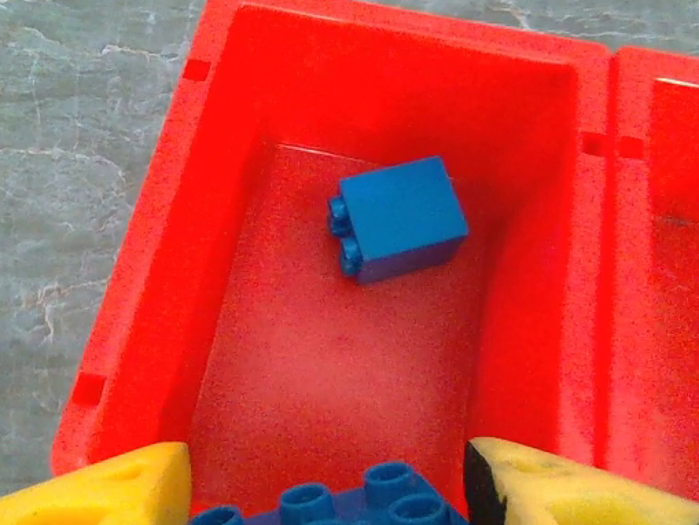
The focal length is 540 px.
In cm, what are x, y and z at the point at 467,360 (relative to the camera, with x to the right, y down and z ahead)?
(4.4, 3.7, 20.5)

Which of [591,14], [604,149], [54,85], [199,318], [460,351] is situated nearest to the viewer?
[604,149]

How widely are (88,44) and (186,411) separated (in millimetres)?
175

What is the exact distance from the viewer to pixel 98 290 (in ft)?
0.68

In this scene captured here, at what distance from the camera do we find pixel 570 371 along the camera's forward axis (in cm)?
12.9

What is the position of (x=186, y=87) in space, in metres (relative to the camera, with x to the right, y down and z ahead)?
(-0.045, -0.048, 0.148)

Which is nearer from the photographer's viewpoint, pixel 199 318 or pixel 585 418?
pixel 585 418

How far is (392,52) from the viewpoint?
0.17m

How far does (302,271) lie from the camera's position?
21.2 centimetres

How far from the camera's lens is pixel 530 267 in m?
0.16

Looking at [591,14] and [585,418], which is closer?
[585,418]

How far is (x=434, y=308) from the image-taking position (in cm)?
21.0

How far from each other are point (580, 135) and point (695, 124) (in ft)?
0.15

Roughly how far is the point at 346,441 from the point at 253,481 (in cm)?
3.6

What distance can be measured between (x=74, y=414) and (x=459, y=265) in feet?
0.48

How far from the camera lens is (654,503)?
68mm

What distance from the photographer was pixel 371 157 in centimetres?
22.3

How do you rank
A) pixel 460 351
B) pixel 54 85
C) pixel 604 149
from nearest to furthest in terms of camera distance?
pixel 604 149 < pixel 460 351 < pixel 54 85

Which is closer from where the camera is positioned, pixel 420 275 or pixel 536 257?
pixel 536 257

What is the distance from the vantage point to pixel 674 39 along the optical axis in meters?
0.26

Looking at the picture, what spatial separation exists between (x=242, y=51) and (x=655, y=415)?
0.19 metres

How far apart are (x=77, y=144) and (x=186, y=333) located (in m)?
0.12

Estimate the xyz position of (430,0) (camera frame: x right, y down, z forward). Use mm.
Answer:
(39, -126, 261)
